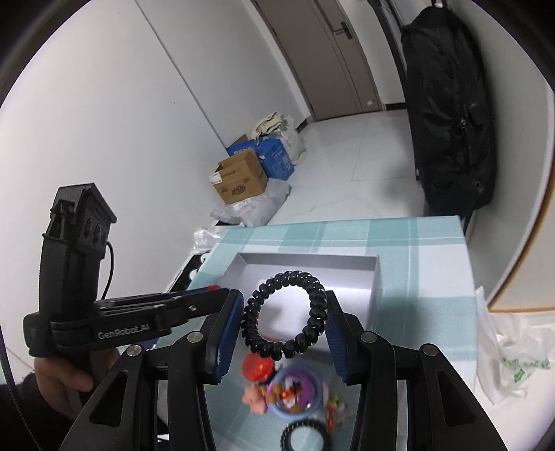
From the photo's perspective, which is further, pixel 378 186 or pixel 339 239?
pixel 378 186

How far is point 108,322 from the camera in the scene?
0.076 metres

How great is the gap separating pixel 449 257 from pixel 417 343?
0.114m

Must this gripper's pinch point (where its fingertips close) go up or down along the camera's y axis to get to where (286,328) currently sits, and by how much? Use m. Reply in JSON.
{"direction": "down", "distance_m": 0.066}

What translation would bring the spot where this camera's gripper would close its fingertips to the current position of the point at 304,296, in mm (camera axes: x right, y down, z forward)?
(25, 33, 127)

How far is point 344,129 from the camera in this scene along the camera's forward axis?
5.869 feet

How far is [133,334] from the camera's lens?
0.086 meters

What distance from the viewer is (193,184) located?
1.138 m

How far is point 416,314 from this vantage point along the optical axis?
183mm

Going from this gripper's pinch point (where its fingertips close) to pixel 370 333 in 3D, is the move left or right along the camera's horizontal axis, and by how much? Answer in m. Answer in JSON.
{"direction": "right", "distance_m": 0.034}

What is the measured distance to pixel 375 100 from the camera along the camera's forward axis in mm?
1779

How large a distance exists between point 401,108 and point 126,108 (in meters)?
2.405

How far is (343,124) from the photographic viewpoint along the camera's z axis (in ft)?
6.200

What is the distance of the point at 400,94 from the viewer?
1586 mm

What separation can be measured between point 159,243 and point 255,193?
599 mm

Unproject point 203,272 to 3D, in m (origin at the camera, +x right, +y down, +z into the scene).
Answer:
(-0.153, 0.061, 0.387)

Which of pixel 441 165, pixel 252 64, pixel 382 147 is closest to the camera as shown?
pixel 441 165

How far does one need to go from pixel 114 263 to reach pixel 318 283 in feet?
3.455

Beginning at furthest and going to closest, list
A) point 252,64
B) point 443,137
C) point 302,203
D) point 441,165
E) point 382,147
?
point 252,64, point 382,147, point 302,203, point 441,165, point 443,137

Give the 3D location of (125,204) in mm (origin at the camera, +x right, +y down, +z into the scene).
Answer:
(-759, -170, 814)

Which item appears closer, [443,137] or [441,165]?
[443,137]

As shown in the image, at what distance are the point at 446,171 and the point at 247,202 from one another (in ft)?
3.310

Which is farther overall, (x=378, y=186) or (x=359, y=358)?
(x=378, y=186)

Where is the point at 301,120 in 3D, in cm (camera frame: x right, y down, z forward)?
(21.2, -140.3, 221.5)

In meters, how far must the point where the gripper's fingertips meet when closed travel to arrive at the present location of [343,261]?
0.104

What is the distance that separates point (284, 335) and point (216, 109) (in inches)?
58.35

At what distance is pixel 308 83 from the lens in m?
1.937
